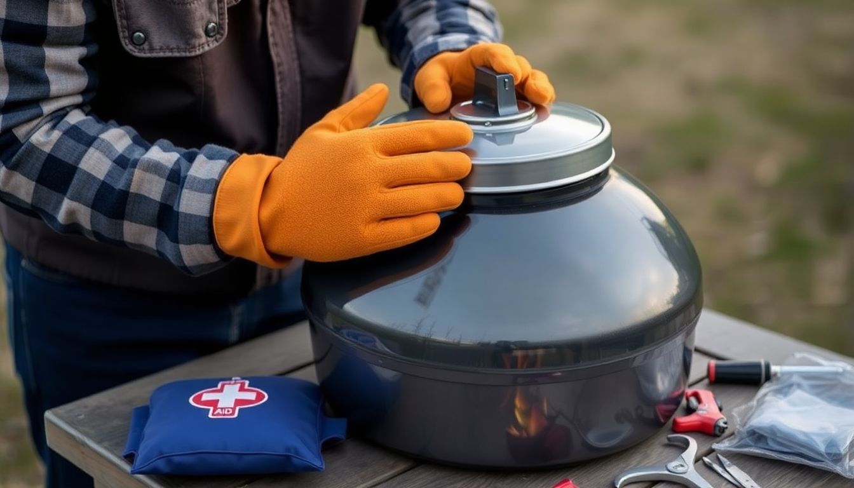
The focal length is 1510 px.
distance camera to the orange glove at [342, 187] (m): 1.41
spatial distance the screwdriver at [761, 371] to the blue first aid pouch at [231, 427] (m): 0.55
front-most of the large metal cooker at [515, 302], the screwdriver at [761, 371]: large metal cooker
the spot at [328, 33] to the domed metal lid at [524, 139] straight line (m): 0.39
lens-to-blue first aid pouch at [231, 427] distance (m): 1.44
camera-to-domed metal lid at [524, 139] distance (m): 1.45
